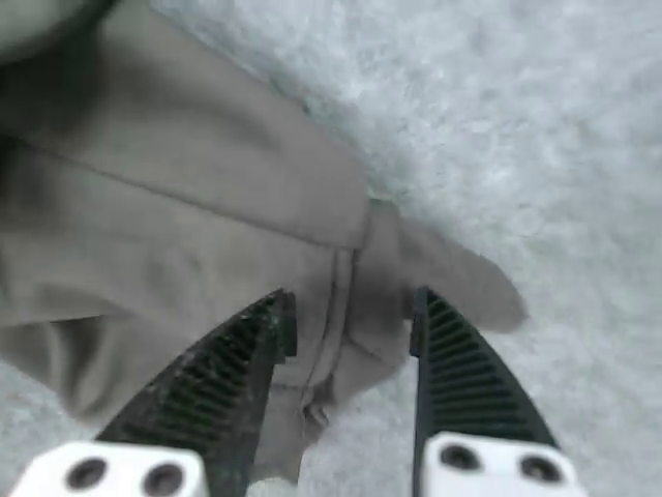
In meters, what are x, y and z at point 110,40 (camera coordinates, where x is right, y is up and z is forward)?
(-0.056, 0.053, 0.123)

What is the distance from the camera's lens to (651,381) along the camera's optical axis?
6.91 inches

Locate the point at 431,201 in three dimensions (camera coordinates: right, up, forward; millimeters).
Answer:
(33, 13, 145)

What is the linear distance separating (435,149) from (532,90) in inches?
1.15

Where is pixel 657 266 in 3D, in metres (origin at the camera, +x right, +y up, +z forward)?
(0.107, -0.007, 0.152)

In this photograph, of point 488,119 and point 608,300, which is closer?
point 488,119

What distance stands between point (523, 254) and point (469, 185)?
0.03 m

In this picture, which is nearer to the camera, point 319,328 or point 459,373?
point 459,373

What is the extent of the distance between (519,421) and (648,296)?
0.342ft

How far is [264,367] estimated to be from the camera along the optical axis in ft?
0.37

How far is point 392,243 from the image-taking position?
0.476ft

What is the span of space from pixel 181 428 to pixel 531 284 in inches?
4.78

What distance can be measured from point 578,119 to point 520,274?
52 millimetres

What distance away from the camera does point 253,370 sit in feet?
0.34

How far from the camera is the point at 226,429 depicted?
0.09 meters

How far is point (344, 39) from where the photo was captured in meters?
0.12

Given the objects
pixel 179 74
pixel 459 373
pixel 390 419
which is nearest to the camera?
pixel 459 373

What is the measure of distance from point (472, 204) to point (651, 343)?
8.7 centimetres

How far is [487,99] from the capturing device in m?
0.13

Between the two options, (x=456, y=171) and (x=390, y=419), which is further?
(x=390, y=419)

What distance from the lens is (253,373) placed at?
0.336ft

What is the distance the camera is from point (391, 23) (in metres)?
0.12

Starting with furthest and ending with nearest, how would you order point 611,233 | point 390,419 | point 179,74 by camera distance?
1. point 390,419
2. point 611,233
3. point 179,74
